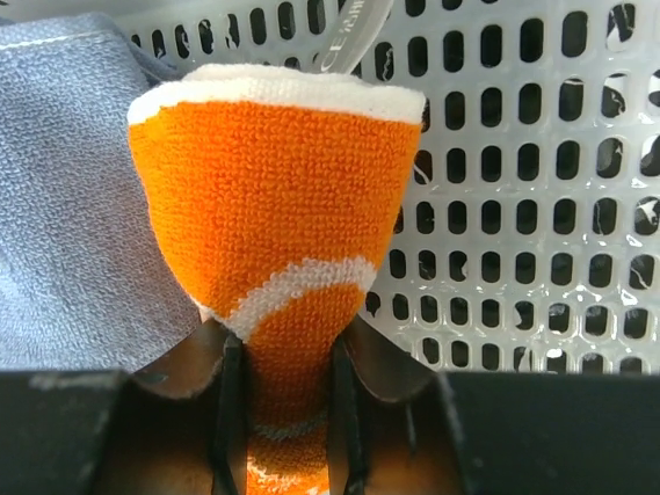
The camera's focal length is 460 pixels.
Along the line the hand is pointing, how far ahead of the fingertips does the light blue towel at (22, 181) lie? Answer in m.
0.011 m
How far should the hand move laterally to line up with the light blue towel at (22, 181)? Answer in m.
0.074 m left
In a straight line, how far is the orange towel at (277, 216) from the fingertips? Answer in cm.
6.8 cm
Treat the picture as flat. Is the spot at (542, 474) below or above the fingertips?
below
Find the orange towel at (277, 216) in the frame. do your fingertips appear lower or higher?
lower
